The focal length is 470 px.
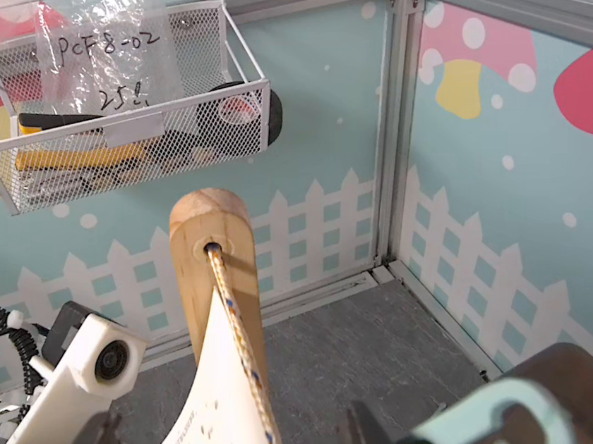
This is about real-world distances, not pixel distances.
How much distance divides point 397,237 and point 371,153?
0.491ft

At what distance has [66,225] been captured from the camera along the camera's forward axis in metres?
0.568

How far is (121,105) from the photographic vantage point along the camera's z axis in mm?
419

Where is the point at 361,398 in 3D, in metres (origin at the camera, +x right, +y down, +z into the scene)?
(0.073, 0.198, 0.618)

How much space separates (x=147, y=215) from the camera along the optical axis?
2.012 ft

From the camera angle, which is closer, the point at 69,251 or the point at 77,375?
the point at 77,375

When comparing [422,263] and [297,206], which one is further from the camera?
[422,263]

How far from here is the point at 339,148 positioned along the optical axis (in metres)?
0.698

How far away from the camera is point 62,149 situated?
0.365m

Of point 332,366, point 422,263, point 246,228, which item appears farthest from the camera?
point 422,263

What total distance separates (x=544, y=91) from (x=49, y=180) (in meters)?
0.476

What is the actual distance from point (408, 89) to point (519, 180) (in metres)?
0.186

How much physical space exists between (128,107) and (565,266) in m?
0.467

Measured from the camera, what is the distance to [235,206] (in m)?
0.160

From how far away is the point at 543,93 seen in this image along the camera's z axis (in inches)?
19.65

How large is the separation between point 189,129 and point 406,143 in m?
0.392

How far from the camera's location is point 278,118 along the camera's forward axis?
18.47 inches

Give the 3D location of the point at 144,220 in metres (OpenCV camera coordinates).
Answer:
(-0.207, -0.003, 0.615)

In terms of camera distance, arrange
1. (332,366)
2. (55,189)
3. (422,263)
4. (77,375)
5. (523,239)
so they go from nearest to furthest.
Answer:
1. (77,375)
2. (55,189)
3. (523,239)
4. (332,366)
5. (422,263)

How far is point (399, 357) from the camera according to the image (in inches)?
26.17

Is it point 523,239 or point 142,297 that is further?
point 142,297

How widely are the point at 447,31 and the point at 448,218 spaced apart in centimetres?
23.0

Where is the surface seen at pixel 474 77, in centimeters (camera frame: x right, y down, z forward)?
(19.8, -15.8, 57.0)
